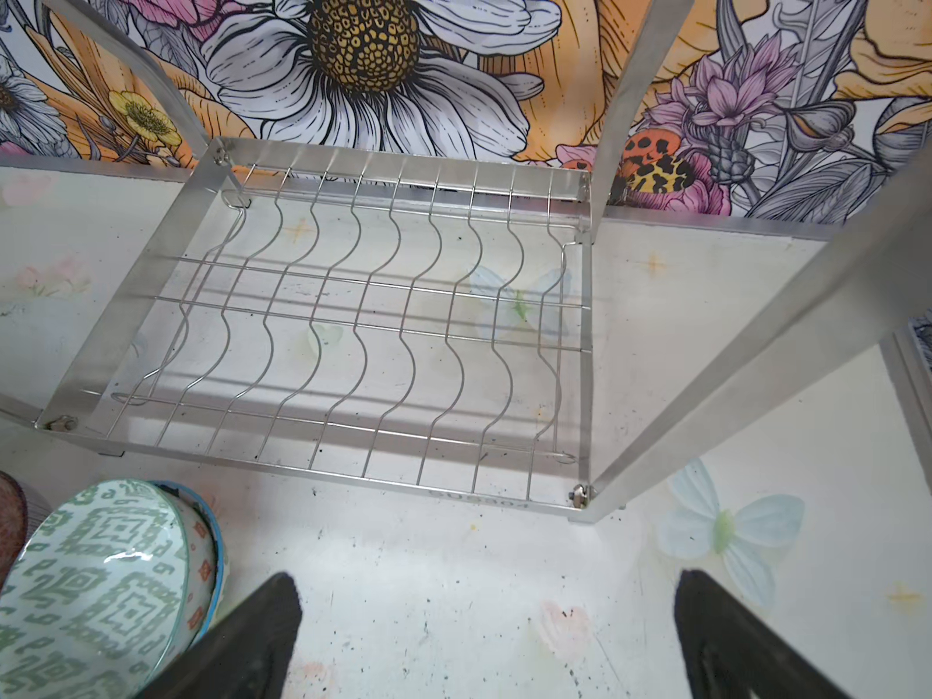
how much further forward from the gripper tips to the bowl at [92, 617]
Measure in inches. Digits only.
3.8
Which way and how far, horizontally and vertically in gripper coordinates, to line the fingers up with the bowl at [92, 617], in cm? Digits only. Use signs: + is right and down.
[-25.1, 15.7]
